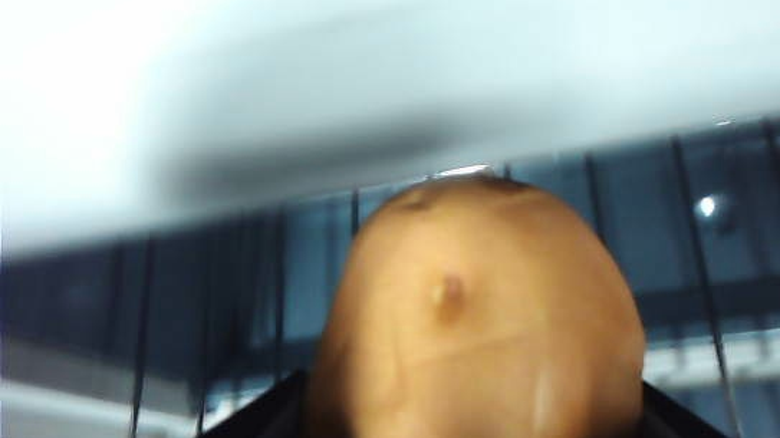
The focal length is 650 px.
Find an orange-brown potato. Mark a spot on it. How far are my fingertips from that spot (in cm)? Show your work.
Where the fingertips would meet: at (470, 385), depth ≈ 13.4 cm
Orange-brown potato: at (474, 399), depth ≈ 9.0 cm
Forward = object depth - fingertip depth = 9.0 - 13.4 = -4.4 cm
Right of the fingertips ≈ 0.1 cm
Down from the fingertips ≈ -0.7 cm
Straight-line distance = √(forward² + right² + down²) = √((-4.4)² + 0.1² + (-0.7)²) = 4.5 cm
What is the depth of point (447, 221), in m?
0.098
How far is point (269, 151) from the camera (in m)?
0.131
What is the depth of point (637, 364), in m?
0.107
